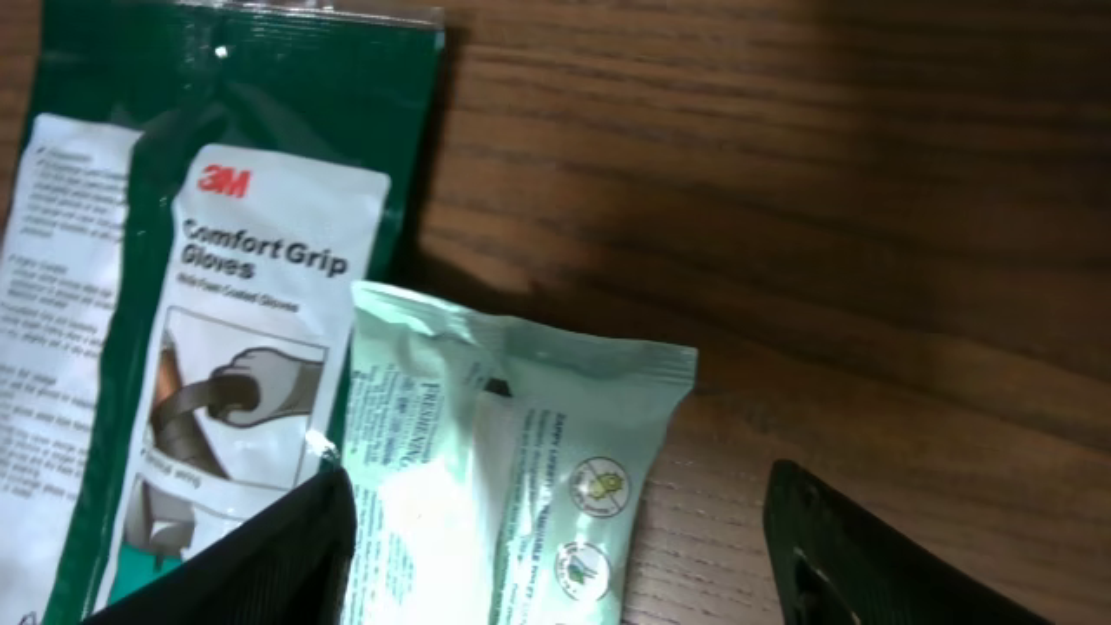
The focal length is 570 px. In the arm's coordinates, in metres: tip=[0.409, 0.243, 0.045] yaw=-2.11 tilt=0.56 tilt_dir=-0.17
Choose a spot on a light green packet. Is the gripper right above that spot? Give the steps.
Light green packet: at (511, 410)
Where the gripper would land: (579, 481)
Error right in the image ≈ -0.015 m
Error up in the image ≈ 0.015 m
Image right, in the arm's axes = (cos(yaw), sin(yaw)) = (cos(-2.11), sin(-2.11)) = (-0.513, -0.858)
Image up, in the arm's axes = (-sin(yaw), cos(yaw)) = (0.858, -0.513)
Move = error right * image right + error up * image up = -0.015 * (-0.513, -0.858) + 0.015 * (0.858, -0.513) = (0.021, 0.005) m
New position = tip + move = (0.409, 0.243) + (0.021, 0.005) = (0.430, 0.248) m
Distance to move = sqrt(0.021^2 + 0.005^2) = 0.022 m
Lined up (within 0.02 m)? 0.022 >= 0.02, so no
